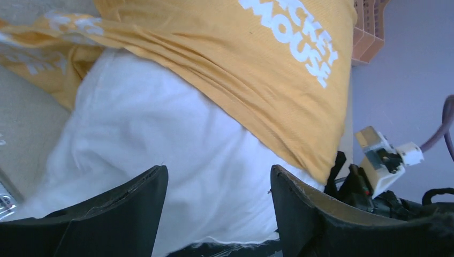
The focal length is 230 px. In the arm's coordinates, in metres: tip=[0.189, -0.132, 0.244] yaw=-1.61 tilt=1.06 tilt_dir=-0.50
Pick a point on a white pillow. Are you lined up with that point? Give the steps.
White pillow: pixel (145, 122)
Where the gripper would land, going straight down: (125, 155)
Gap right in the picture: about -0.027 m (as if seen from straight overhead; perspective puts the point's pixel right of the landing spot)
Gap up in the picture: about 0.033 m
Picture right, in the arm's axes = (cos(yaw), sin(yaw)) = (cos(-1.61), sin(-1.61)) = (-0.039, -0.999)
Picture up, in the arm's axes = (-sin(yaw), cos(yaw)) = (0.999, -0.039)
Move = gap right * picture right + gap up * picture up = -0.027 * (-0.039, -0.999) + 0.033 * (0.999, -0.039) = (0.034, 0.026) m
Goal = tip + move = (0.189, -0.132) + (0.034, 0.026) = (0.223, -0.106) m
Distance to move = sqrt(0.034^2 + 0.026^2) = 0.043 m
Lined up (within 0.02 m)? 0.043 >= 0.02, so no
